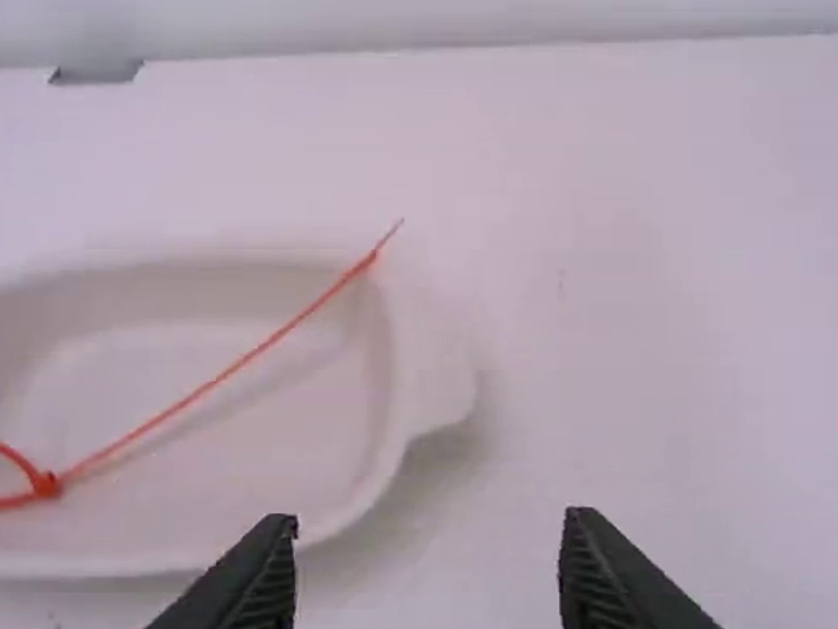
Q: Say whether the white dish at (428, 403) is less than 190 millimetres from the pincer tips. Reply YES or NO.
A: YES.
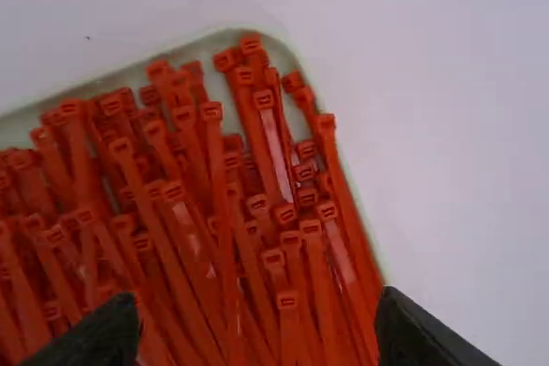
Q: Say whether the flat tray at (3, 124) is less than 59 millimetres from the pincer tips. Reply YES or NO.
A: NO.
